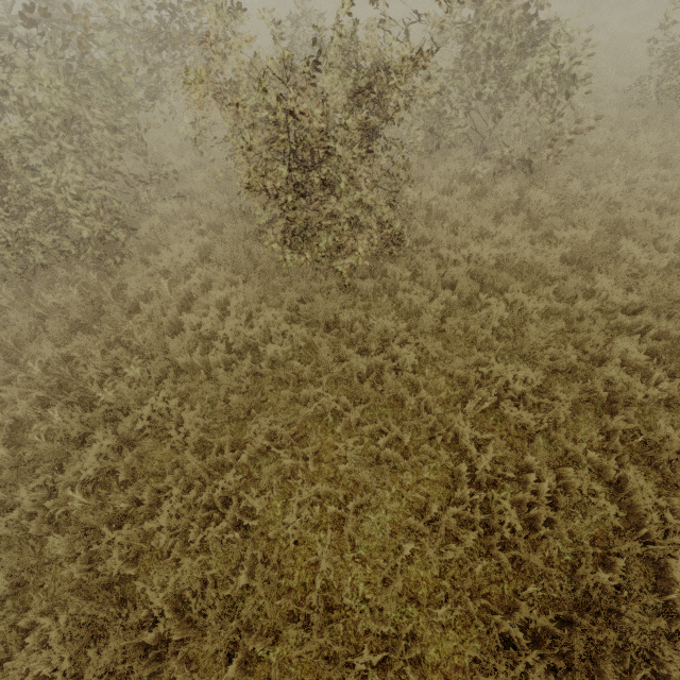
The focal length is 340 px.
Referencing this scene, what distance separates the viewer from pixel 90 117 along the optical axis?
245 inches

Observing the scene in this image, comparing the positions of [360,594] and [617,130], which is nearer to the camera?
[360,594]

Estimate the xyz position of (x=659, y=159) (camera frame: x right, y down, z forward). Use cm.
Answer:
(750, -423, 799)

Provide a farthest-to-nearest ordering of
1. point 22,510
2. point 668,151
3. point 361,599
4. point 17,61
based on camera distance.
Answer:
point 668,151
point 17,61
point 22,510
point 361,599

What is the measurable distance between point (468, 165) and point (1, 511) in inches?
402

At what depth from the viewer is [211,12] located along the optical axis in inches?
175

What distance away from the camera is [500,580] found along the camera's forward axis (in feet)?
13.3

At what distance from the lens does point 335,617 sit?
3.95 meters

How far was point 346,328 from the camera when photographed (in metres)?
6.18

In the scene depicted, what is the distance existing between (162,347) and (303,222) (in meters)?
3.37

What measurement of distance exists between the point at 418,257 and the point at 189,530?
5810mm

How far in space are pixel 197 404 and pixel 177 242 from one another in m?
3.64

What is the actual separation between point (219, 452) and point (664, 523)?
5956 millimetres

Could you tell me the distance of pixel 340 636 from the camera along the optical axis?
377cm

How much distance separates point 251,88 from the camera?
16.2 ft

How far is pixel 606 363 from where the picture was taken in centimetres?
515

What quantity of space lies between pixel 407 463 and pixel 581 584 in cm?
235

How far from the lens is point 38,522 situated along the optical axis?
459cm

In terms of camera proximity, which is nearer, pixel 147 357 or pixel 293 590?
pixel 293 590

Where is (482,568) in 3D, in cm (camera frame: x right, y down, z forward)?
(173, 277, 411)

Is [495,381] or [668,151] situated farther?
[668,151]

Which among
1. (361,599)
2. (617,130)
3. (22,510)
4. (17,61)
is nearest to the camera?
(361,599)

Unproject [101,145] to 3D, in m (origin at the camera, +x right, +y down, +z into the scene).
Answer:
(-4.45, -3.64, 6.34)
